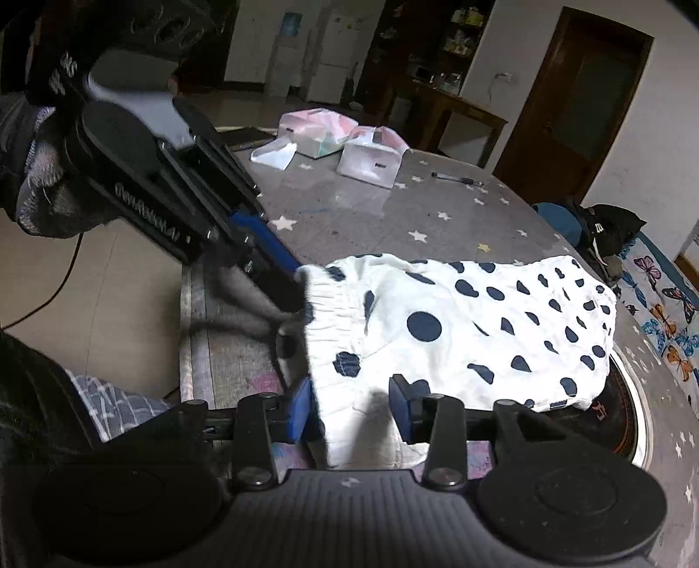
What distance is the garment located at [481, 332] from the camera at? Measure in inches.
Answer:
about 9.5 in
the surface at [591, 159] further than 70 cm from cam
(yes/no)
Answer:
yes
